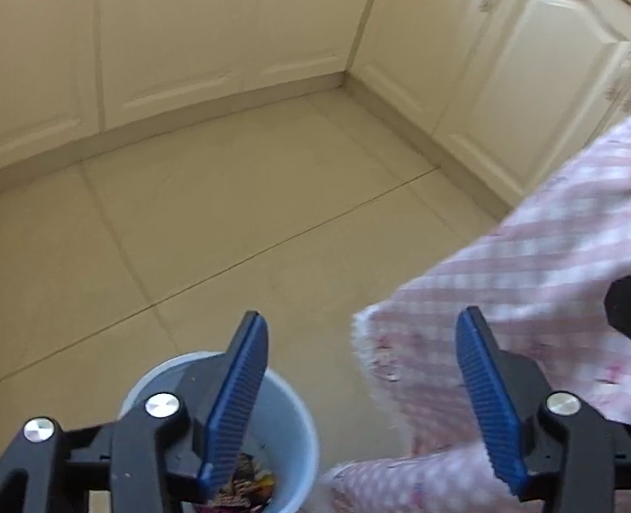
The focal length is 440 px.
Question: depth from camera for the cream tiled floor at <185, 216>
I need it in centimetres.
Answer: 101.2cm

